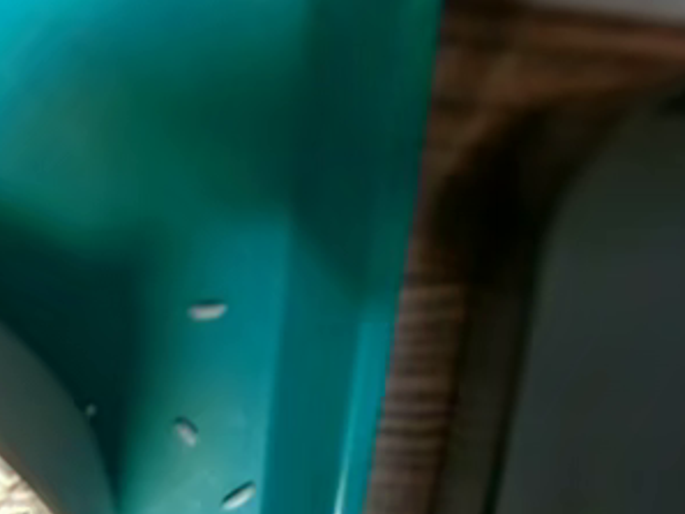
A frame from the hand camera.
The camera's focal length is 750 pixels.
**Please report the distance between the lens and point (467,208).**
Somewhere near 13.3 cm.

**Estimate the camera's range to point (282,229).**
That's 13.0 cm.

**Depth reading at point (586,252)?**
13.6 cm or so.

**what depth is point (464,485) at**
It's 14.6 cm away.

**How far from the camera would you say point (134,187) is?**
It's roughly 12.5 cm from the lens.

